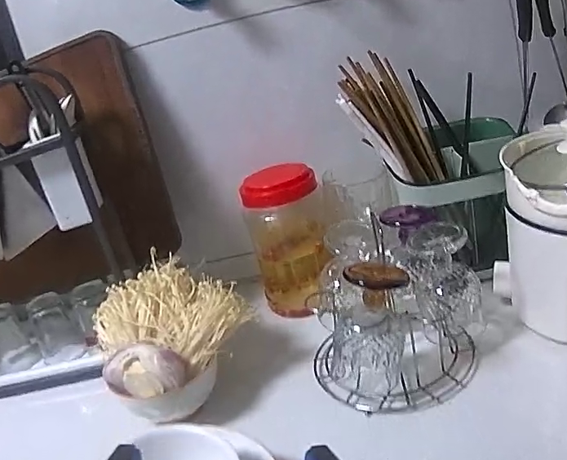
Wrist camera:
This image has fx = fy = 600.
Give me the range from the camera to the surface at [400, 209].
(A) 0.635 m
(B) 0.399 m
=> A
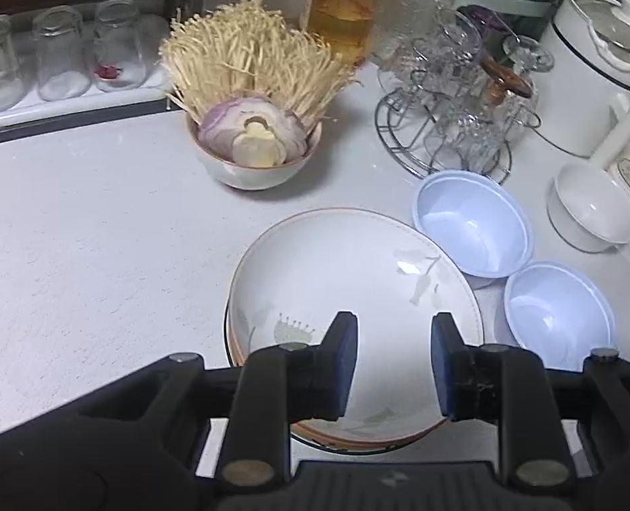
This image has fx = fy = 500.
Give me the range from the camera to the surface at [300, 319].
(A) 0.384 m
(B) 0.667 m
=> A
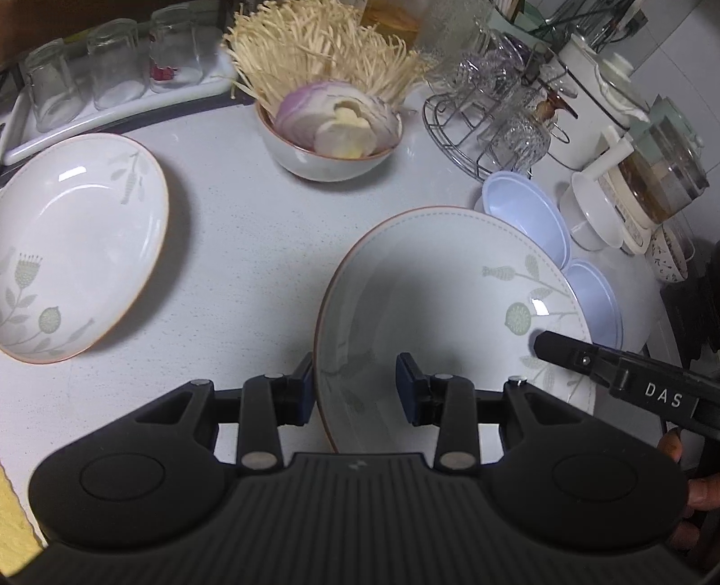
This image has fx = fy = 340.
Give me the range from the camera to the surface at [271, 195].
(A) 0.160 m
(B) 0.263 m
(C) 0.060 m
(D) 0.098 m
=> B
